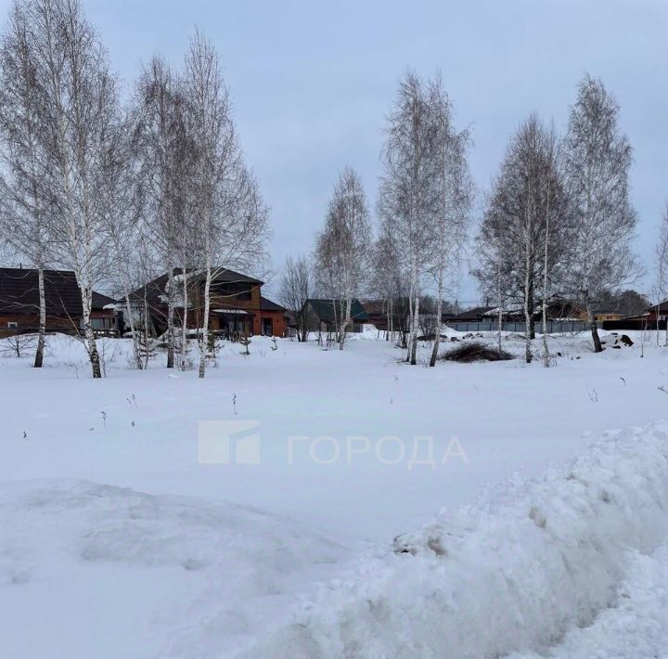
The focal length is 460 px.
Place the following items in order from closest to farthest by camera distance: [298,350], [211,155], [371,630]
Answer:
[371,630]
[211,155]
[298,350]

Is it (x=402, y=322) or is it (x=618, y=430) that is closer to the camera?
(x=618, y=430)

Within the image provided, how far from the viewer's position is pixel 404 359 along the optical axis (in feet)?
65.7

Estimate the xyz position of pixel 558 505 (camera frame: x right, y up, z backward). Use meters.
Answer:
(1.53, -1.20, -3.17)

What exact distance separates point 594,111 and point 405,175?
31.3 ft

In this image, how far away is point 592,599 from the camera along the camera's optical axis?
266 cm

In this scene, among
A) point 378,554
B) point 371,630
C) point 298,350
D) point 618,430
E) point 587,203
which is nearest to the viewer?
point 371,630

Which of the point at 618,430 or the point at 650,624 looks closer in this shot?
the point at 650,624

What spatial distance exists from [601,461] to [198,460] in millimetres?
3969

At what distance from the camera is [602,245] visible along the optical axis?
1998 centimetres

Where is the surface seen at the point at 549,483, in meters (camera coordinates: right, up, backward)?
(1.69, -1.20, -3.63)

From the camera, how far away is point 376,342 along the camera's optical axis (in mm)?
29922

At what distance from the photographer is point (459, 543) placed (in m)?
2.69

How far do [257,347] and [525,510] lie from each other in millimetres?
22240

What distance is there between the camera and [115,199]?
13.1 metres

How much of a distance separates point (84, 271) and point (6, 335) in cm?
1783

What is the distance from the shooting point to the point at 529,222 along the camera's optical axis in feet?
54.0

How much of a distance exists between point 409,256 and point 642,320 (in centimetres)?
3360

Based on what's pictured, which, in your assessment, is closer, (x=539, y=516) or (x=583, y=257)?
(x=539, y=516)

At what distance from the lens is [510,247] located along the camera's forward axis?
1967cm

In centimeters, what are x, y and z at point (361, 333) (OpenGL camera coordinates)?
(293, -45, -4966)

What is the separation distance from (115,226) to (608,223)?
1933cm

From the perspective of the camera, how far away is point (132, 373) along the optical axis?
1376cm
